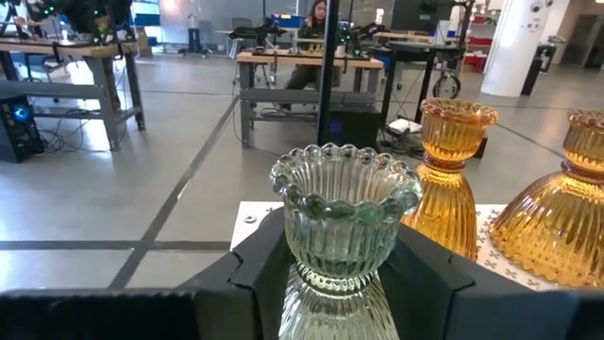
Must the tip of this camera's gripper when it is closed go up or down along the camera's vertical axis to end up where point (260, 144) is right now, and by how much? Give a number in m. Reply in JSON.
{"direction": "up", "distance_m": 0.270}

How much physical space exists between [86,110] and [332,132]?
2127mm

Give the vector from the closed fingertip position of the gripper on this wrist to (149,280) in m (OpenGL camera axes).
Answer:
(-0.716, -0.473, -1.272)

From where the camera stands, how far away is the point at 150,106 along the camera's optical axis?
369.2 cm

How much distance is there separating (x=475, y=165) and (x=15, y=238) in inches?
116.97

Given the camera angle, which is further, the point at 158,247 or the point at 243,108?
the point at 243,108

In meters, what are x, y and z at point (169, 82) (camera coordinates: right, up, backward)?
(-1.958, 1.305, -4.402)

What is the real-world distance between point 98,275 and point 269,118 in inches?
75.14

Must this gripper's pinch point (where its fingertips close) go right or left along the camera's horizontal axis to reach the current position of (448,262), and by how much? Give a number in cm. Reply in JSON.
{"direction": "right", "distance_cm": 2.3}

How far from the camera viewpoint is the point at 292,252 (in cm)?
9.4

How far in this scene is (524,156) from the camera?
242.8 centimetres

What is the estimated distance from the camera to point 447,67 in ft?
9.85

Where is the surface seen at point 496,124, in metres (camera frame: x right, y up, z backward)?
(1.902, 0.482, -3.002)

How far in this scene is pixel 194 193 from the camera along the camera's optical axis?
2027 mm

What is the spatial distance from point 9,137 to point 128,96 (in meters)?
1.08

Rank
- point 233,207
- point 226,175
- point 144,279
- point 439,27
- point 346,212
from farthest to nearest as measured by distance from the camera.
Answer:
point 439,27 > point 226,175 > point 233,207 > point 144,279 > point 346,212

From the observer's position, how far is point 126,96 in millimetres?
3156

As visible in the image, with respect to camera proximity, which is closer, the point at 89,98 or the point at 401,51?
the point at 89,98

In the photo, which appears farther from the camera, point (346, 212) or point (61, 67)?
point (61, 67)

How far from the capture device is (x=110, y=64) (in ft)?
8.46

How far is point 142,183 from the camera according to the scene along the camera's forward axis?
2.15m

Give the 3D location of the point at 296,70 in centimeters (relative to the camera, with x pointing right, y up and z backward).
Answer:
(-6.7, 87.0, -259.6)

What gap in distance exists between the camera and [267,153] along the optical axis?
2496 mm

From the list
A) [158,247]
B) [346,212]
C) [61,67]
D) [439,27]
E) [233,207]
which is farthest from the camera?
[439,27]

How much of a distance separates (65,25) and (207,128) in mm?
1422

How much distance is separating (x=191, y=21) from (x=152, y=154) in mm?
3485

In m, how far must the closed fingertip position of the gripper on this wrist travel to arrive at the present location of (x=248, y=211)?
0.33
